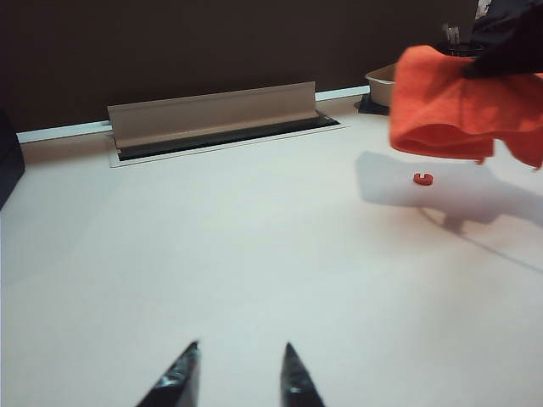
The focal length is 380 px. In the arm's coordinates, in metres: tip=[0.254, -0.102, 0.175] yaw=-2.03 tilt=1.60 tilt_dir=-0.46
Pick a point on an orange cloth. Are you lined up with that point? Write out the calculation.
Orange cloth: pixel (445, 114)
Going straight down, the gripper lands: below the picture
Error right in the picture ≈ 0.170 m
Error up in the picture ≈ 0.319 m
Picture right, in the arm's axes = (cos(yaw), sin(yaw)) = (cos(-2.03), sin(-2.03)) = (-0.443, -0.896)
Picture up, in the arm's axes = (-sin(yaw), cos(yaw)) = (0.896, -0.443)
Move = error right * picture right + error up * picture up = 0.170 * (-0.443, -0.896) + 0.319 * (0.896, -0.443) = (0.211, -0.294) m
New position = tip + move = (0.254, -0.102) + (0.211, -0.294) = (0.465, -0.396) m
Length of the move = sqrt(0.211^2 + (-0.294)^2) = 0.362 m
Lined up (within 0.02 m)? 0.362 >= 0.02, so no
